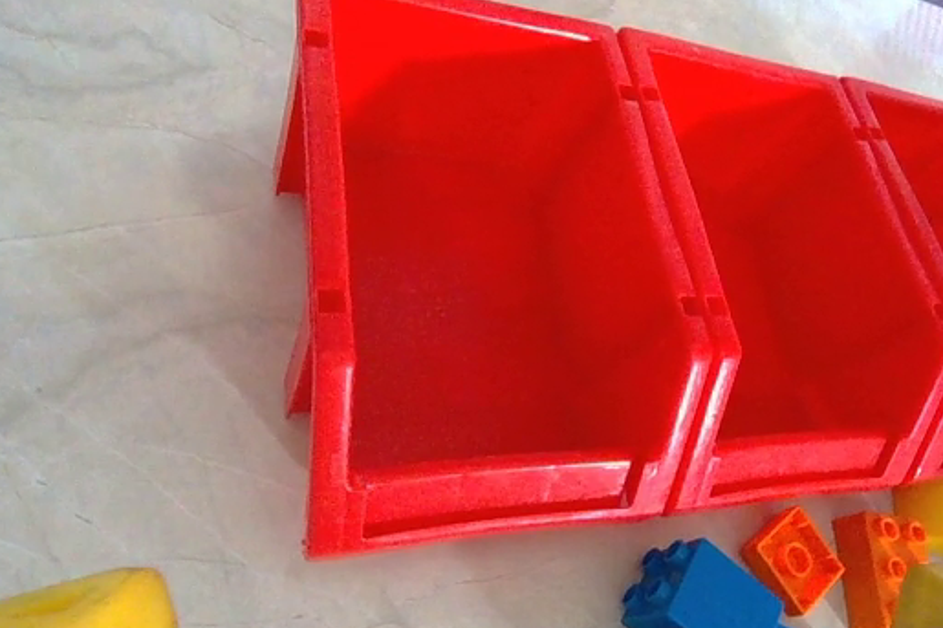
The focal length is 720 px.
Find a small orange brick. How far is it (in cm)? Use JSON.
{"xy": [790, 557], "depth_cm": 29.2}
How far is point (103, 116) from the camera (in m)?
0.264
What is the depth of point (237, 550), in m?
0.219
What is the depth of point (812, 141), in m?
0.324
